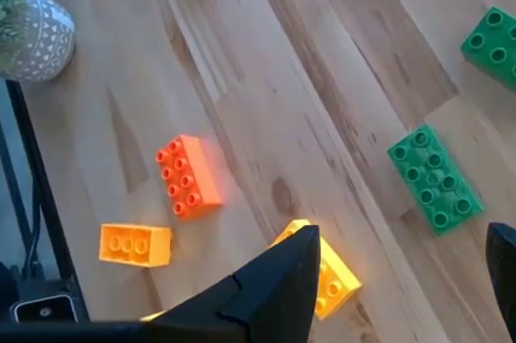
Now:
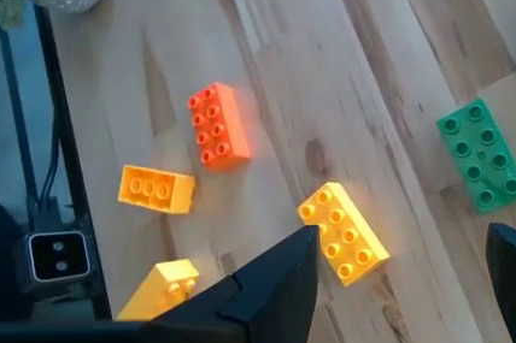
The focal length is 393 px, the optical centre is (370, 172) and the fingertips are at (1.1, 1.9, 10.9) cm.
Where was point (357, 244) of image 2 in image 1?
[327, 277]
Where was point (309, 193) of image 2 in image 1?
[279, 231]
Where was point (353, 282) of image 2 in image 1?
[328, 314]
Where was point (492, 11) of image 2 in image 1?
[428, 38]
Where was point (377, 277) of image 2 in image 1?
[352, 307]
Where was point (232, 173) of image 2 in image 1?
[205, 221]
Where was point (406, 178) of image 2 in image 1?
[368, 207]
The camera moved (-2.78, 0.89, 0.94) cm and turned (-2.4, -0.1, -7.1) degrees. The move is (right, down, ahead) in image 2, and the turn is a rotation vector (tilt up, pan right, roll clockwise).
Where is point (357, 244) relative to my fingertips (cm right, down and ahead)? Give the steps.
Match in image 1: (327, 277)
Lens distortion: small
Without the rotation = (327, 277) rotated by (2.4, 0.1, 7.1) degrees = (317, 254)
Disparity in x = 317 - 357 = -40 px
Pixels from centre = 317 - 370 = -53 px
Depth = (focal length · move right - pixels from centre · move ahead) / disparity = (393 · (-2.78) - (-53) · 0.94) / (-40) = (-1092.54 - (-49.82)) / (-40) = -1042.72 / (-40) = 26.1 cm
Right of the camera = (x - centre x) · depth / focal length = (357 - 370) · 26.1 / 393 = -0.9 cm
Down from the camera = (y - centre y) · depth / focal length = (244 - 172) · 26.1 / 393 = 4.8 cm
From the fingertips = (right, down, depth) - fingertips = (-0.9, 4.8, 26.1) - (1.1, 1.9, 10.9) = (-2.0, 2.9, 15.2) cm
Is that point where the fingertips would close? no
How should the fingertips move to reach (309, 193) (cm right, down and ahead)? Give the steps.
Match in image 1: (279, 231)
Lens distortion: small
Without the rotation = (279, 231) rotated by (2.4, 0.1, 7.1) degrees = (275, 203)
Disparity in x = 275 - 309 = -34 px
Pixels from centre = 275 - 370 = -95 px
Depth = (focal length · move right - pixels from centre · move ahead) / disparity = (393 · (-2.78) - (-95) · 0.94) / (-34) = (-1092.54 - (-89.3)) / (-34) = -1003.24 / (-34) = 29.5 cm
Right of the camera = (x - centre x) · depth / focal length = (309 - 370) · 29.5 / 393 = -4.6 cm
Down from the camera = (y - centre y) · depth / focal length = (193 - 172) · 29.5 / 393 = 1.6 cm
From the fingertips = (right, down, depth) - fingertips = (-4.6, 1.6, 29.5) - (1.1, 1.9, 10.9) = (-5.7, -0.3, 18.6) cm
Is that point where the fingertips would close? no
